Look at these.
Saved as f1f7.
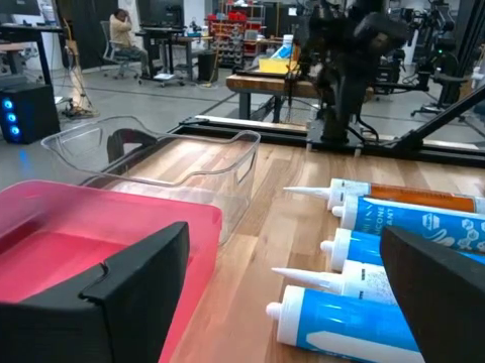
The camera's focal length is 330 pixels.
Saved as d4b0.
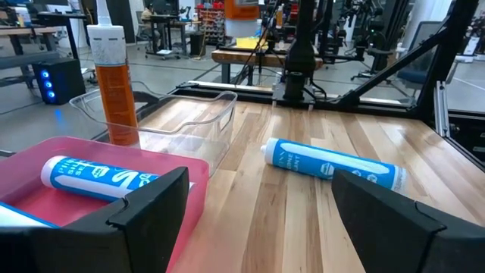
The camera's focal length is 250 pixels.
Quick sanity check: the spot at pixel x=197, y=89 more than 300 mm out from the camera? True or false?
True
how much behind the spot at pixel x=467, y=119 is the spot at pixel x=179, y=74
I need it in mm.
2849 mm
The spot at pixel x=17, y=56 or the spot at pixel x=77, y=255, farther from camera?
The spot at pixel x=17, y=56
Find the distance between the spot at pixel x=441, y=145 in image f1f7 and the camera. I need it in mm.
738 mm
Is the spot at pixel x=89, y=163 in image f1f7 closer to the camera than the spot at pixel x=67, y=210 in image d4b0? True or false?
False
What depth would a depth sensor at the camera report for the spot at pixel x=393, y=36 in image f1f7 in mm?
378 mm
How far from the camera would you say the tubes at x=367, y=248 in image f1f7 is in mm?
343 mm
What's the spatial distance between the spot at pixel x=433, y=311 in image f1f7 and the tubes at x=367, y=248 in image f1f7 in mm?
281 mm
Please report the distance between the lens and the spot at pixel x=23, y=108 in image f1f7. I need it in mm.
2889 mm
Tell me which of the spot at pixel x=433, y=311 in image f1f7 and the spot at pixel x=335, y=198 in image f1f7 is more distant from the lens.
The spot at pixel x=335, y=198 in image f1f7
